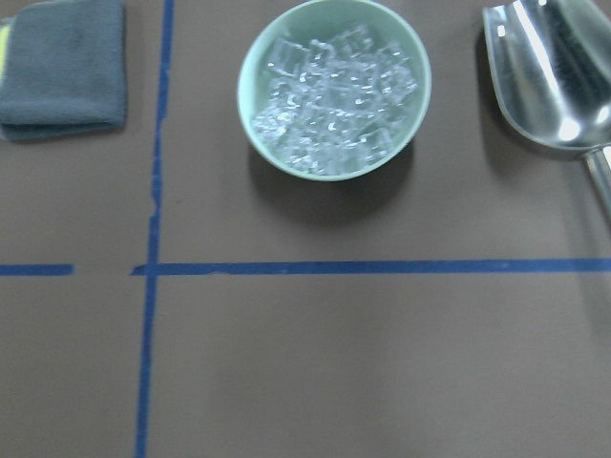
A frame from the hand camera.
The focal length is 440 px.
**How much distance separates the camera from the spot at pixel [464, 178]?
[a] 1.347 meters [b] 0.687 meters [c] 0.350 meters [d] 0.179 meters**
c

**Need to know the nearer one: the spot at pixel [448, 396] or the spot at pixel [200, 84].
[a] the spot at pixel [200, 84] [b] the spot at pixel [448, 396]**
b

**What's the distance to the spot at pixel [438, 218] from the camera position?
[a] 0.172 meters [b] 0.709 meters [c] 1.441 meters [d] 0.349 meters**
d

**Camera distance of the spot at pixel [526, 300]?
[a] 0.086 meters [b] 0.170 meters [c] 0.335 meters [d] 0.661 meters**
c

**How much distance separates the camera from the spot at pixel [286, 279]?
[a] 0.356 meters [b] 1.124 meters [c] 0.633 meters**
a

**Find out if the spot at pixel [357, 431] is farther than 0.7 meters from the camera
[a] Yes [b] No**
b

